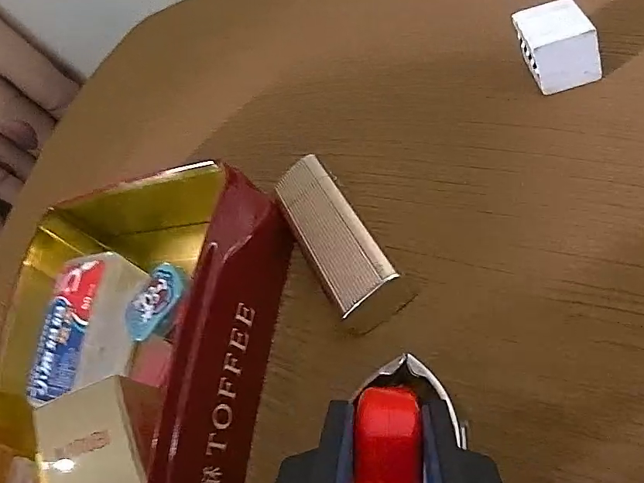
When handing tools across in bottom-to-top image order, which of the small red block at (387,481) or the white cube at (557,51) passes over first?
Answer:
The small red block.
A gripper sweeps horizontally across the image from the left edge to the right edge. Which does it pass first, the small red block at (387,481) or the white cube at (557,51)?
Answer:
The small red block.
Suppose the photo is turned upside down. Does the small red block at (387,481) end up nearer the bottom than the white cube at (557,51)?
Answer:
No.
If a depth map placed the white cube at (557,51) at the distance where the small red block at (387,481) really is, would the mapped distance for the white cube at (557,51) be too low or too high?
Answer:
Too low.
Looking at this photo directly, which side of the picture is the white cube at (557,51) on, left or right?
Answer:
Right.
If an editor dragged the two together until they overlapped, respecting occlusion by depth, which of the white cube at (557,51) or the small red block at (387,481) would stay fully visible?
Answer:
The small red block.
